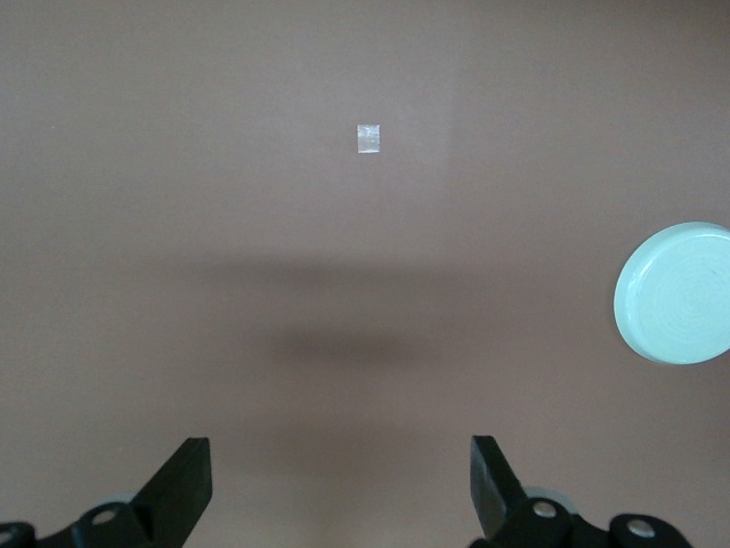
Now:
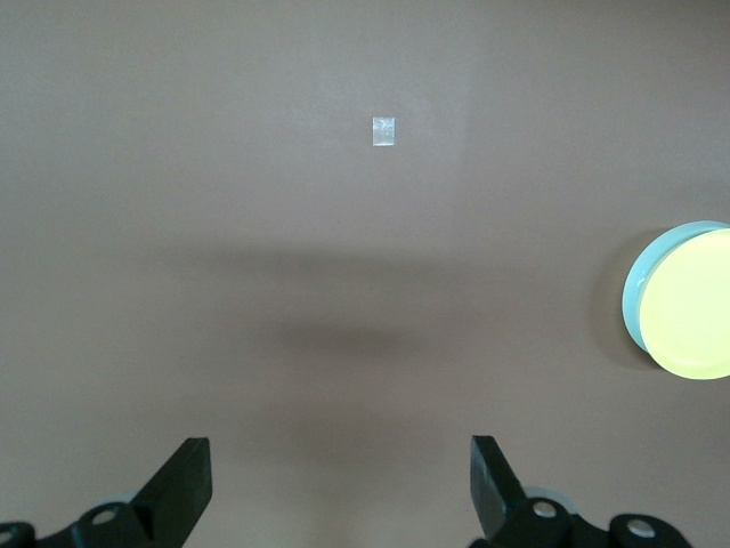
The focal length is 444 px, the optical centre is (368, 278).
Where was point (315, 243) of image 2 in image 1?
[302, 252]
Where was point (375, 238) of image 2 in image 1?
[363, 245]
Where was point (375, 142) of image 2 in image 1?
[361, 149]
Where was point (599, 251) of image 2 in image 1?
[588, 254]
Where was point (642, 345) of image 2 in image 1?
[634, 347]
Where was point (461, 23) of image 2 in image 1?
[443, 30]
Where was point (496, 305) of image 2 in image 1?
[486, 310]
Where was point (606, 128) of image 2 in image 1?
[591, 131]
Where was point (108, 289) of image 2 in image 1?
[96, 301]
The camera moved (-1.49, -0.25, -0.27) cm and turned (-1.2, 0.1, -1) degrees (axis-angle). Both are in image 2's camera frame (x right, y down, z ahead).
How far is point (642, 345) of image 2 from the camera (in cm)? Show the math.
Match in image 1: (634, 347)
Lens distortion: small
Without the rotation = (634, 347) rotated by (1.2, -0.1, 1) degrees = (631, 342)
Parallax in x = 631 - 642 = -11 px
Pixels from centre = 631 - 368 = 263 px
Depth = (focal length · move right - pixels from centre · move ahead) / parallax = (444 · (-1.49) - 263 · (-0.27)) / (-11) = (-661.56 - (-71.01)) / (-11) = -590.55 / (-11) = 53.7 cm
